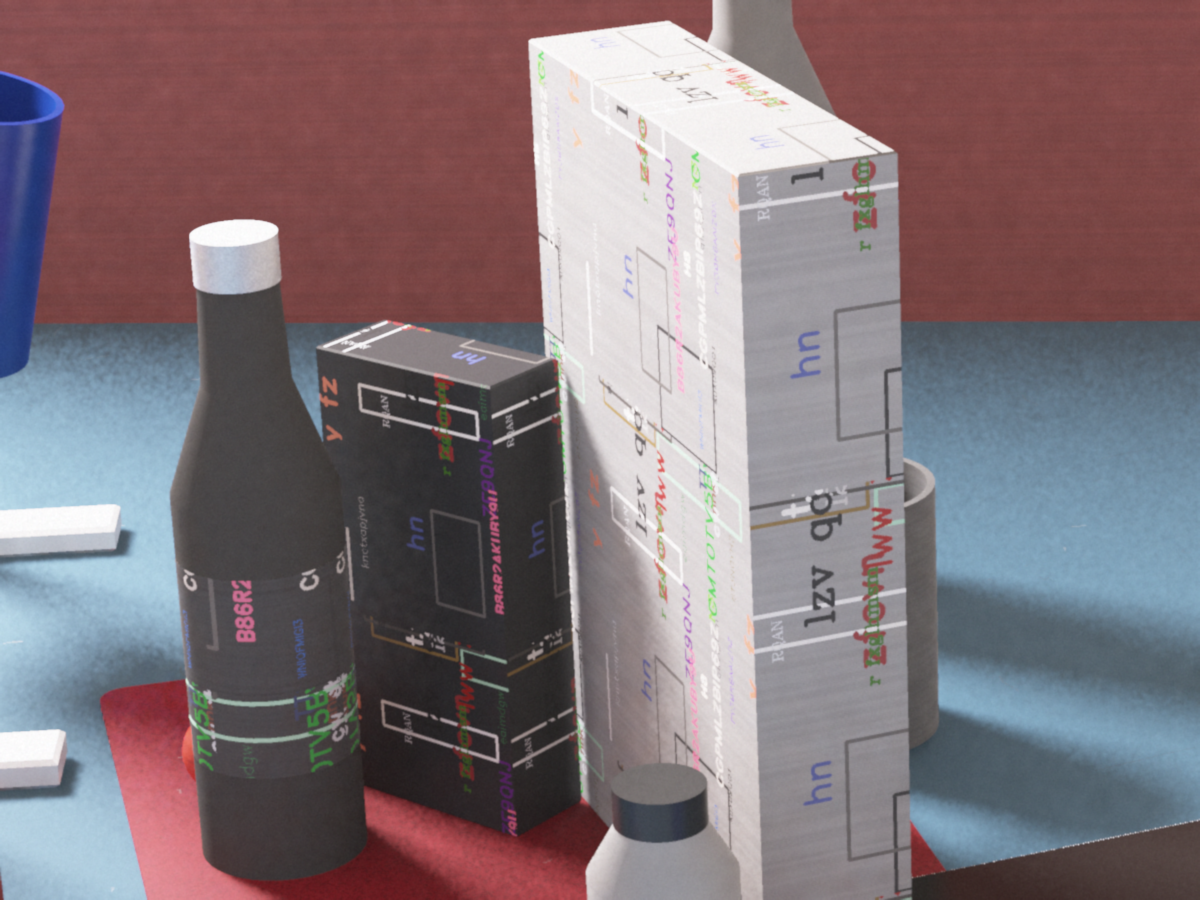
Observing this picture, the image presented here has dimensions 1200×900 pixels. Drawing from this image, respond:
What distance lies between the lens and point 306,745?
4.246 ft

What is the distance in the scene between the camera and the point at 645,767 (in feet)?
3.785

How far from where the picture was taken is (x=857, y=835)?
46.98 inches

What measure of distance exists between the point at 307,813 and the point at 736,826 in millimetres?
179

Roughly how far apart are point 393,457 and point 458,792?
0.420 feet

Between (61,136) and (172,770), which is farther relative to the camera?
(61,136)

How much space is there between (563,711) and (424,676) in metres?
0.052

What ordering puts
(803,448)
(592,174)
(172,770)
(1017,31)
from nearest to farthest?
(803,448), (592,174), (172,770), (1017,31)

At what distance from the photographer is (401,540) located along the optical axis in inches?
52.15

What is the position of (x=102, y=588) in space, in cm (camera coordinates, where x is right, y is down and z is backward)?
(-21.4, 6.0, -158.3)

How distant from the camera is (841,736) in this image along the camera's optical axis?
117.9 centimetres

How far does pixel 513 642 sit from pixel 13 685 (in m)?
0.276

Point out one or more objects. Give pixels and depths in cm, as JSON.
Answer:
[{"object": "box", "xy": [456, 570], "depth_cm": 131.1}]

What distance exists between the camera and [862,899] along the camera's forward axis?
120.2 cm

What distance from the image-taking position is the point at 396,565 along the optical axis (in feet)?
4.364

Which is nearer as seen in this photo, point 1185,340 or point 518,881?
point 518,881

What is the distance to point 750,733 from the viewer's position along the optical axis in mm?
1174

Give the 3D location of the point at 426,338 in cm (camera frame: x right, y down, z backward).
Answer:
(-6.2, -4.0, -132.6)
